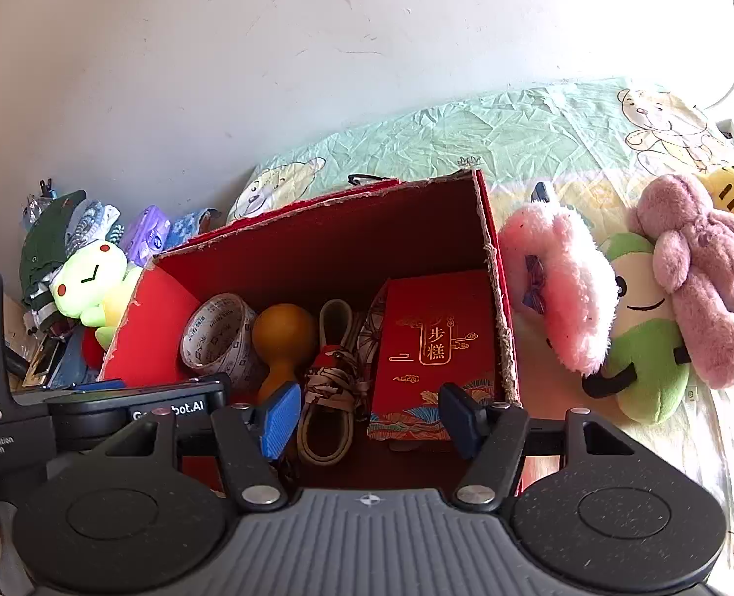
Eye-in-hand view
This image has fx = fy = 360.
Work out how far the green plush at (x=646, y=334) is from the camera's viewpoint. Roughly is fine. That's 17 cm.
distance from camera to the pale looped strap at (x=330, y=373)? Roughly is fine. Looks like 26 cm.
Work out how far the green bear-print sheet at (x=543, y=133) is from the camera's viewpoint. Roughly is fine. 41 cm or so.
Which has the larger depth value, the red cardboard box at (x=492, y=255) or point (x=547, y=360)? That would be point (x=547, y=360).
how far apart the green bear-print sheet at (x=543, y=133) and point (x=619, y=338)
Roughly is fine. Approximately 34 cm.
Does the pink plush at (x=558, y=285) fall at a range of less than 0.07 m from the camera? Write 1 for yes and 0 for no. 0
